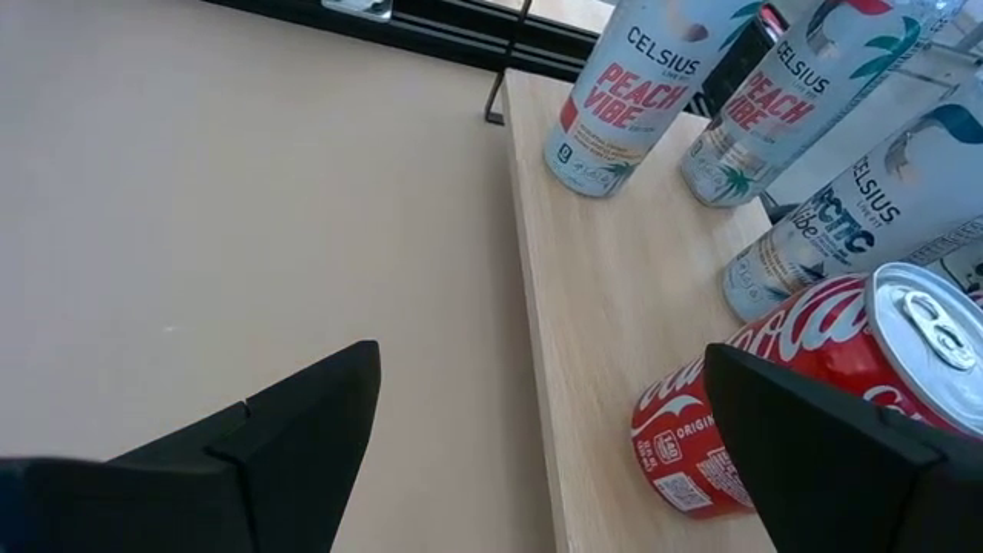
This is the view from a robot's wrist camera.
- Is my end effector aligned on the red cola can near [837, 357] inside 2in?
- No.
